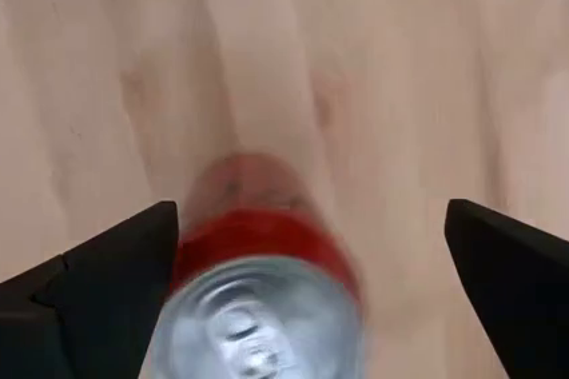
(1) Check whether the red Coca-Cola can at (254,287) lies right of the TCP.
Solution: No.
